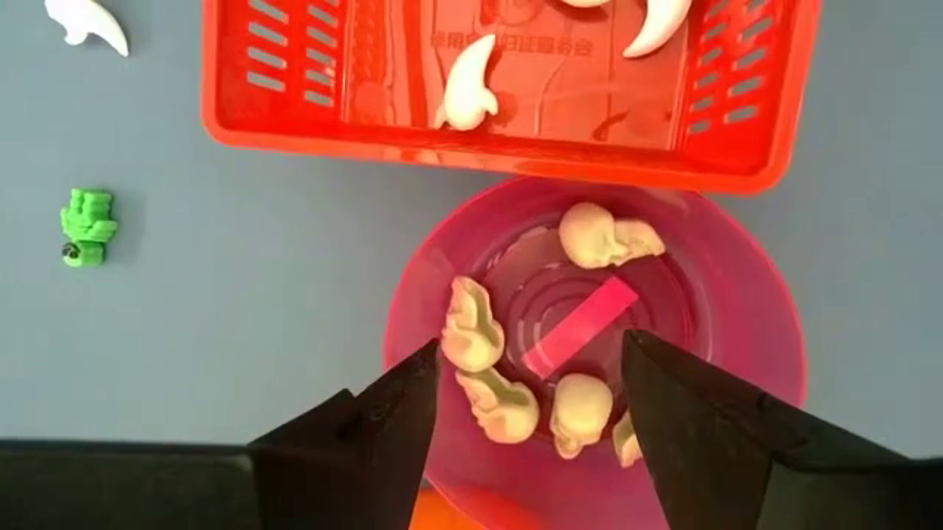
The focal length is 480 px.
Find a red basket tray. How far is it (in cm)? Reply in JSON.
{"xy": [326, 68], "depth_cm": 17.1}
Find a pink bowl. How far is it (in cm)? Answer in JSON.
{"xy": [715, 302], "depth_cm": 16.3}
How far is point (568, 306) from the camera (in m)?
0.176
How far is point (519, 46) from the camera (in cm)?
16.6
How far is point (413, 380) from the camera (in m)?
0.079
